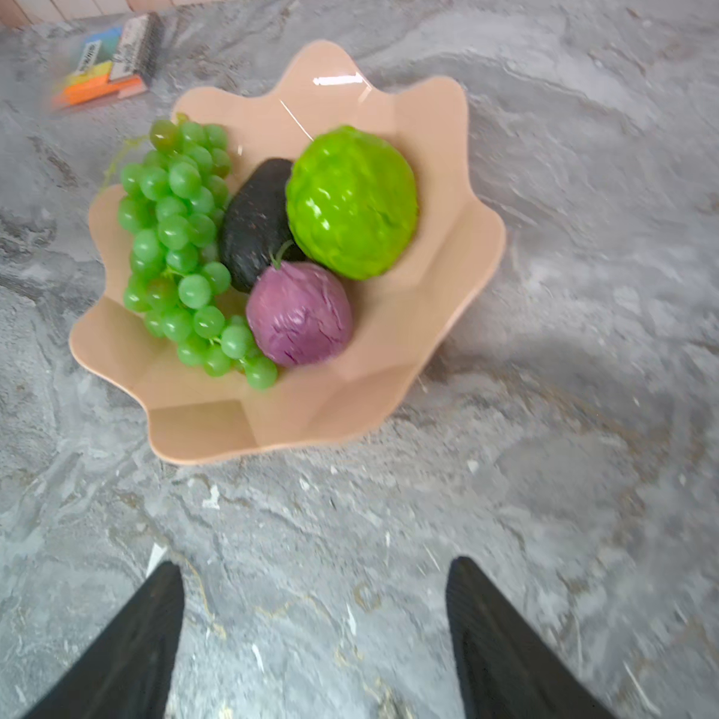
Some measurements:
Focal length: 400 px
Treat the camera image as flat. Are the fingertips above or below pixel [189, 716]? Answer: Above.
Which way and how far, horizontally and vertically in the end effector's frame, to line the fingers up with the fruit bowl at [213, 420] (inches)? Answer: Left: 2.3 inches, down: 1.7 inches.
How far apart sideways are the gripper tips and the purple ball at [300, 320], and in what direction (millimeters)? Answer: Left: 10 millimeters.
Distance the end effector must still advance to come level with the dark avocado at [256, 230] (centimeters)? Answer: About 18.8 centimeters.
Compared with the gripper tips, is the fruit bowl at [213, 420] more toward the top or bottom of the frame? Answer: Top.
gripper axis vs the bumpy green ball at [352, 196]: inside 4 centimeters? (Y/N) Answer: N.
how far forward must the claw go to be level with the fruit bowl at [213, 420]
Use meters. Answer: About 0.121 meters.
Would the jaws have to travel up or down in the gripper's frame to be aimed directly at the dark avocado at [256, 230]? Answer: Up.
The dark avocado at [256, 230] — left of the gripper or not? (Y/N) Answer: Y.
